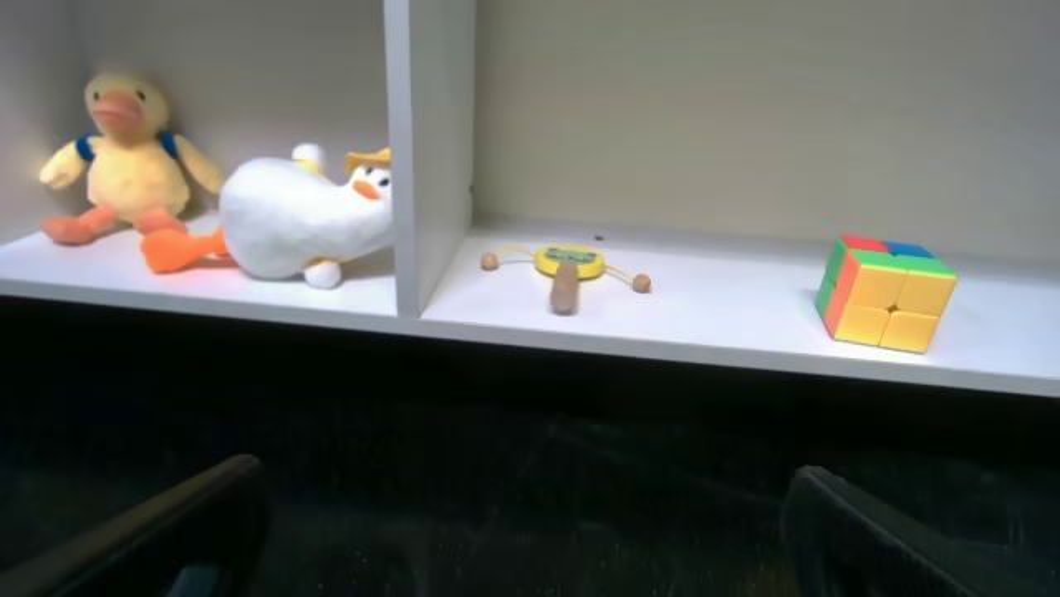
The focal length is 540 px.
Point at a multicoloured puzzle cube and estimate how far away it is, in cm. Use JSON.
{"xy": [888, 284], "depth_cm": 28.5}
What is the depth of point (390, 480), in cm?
32.7
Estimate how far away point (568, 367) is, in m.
0.446
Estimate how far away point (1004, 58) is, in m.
0.396
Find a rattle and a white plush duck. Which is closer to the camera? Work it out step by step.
Rattle: pixel (572, 264), depth ≈ 37.1 cm
White plush duck: pixel (303, 223), depth ≈ 31.9 cm
Comparison: 31.9 < 37.1
Closer to the camera: white plush duck
